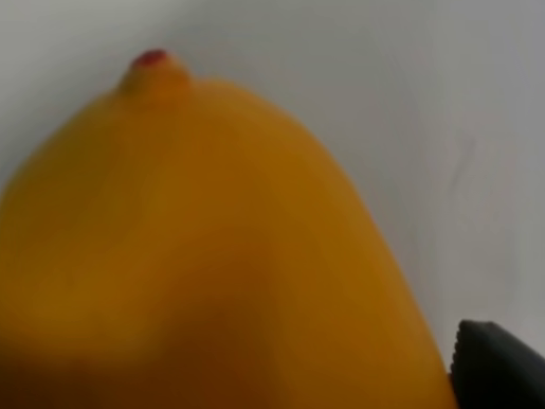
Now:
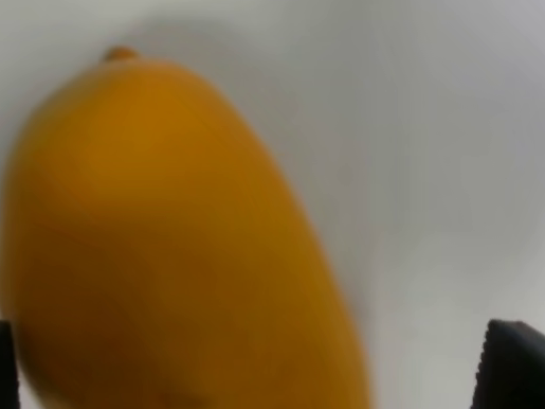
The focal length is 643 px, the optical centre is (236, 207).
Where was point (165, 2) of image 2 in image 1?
out of view
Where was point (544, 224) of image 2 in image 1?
out of view
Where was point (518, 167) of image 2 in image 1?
out of view
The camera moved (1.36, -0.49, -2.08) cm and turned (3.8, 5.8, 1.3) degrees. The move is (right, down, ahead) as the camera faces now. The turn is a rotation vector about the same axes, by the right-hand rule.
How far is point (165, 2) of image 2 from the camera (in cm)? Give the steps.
Match in image 1: out of view, so can't triangulate
Estimated depth ≈ 15.4 cm
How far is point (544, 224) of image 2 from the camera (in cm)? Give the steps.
Match in image 1: out of view, so can't triangulate
Estimated depth ≈ 17.6 cm
